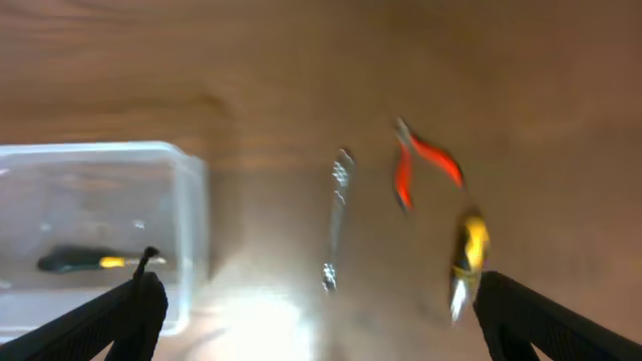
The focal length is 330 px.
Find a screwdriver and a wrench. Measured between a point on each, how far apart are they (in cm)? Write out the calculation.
Screwdriver: pixel (70, 259), depth: about 40.6 cm
Wrench: pixel (344, 166), depth: about 40.0 cm
Difference across the image: about 36.3 cm
Depth difference = 40.6 - 40.0 = 0.6 cm
Straight-line distance = sqrt(difference across the image^2 + depth difference^2) = sqrt(36.3^2 + 0.6^2) = 36.3 cm
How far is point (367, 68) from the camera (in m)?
0.397
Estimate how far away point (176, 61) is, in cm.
40.0
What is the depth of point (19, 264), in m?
0.408
